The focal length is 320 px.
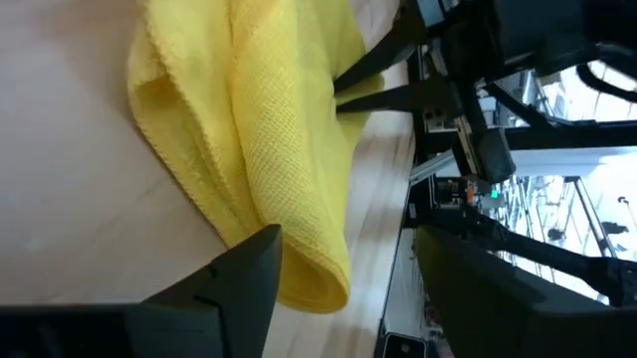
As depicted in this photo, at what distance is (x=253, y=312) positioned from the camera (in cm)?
7.6

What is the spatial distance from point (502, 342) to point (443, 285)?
0.024 metres

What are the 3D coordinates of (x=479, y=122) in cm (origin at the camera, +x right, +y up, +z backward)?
(11.5, 4.3, -23.2)

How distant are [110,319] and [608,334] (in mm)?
62

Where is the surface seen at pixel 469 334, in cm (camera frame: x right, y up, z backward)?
(3.5, -3.6, -7.5)

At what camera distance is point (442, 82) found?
0.683 feet

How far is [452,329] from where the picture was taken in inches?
3.27

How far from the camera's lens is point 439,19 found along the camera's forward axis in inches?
7.94

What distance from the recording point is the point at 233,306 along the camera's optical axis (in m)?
0.064

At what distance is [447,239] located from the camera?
91mm

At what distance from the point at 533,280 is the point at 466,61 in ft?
0.563

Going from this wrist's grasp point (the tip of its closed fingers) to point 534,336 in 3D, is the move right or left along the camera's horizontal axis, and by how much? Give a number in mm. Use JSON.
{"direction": "right", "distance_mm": 27}

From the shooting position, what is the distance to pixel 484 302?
0.069 m

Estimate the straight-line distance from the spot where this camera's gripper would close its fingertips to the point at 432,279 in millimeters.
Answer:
29

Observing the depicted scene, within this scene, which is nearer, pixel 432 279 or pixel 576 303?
pixel 576 303

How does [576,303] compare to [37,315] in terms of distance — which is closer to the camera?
[37,315]

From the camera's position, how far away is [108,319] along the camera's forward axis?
0.114ft

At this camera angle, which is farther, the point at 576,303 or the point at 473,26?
the point at 473,26

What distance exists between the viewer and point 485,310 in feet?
0.227

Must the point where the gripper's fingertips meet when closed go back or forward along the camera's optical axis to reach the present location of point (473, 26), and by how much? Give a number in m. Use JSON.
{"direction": "forward", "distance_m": 0.086}

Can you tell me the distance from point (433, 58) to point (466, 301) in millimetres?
178

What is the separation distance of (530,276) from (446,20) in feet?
0.622

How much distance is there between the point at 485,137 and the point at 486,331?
20.3 cm

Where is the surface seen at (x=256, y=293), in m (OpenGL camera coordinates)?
(-0.016, -0.027, -0.077)

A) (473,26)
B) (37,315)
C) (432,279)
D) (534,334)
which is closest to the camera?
(37,315)

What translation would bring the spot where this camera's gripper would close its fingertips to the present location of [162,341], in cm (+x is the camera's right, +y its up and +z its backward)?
(-3.0, -0.1, 6.9)

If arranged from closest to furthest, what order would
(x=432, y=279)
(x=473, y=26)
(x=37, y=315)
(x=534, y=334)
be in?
(x=37, y=315), (x=534, y=334), (x=432, y=279), (x=473, y=26)
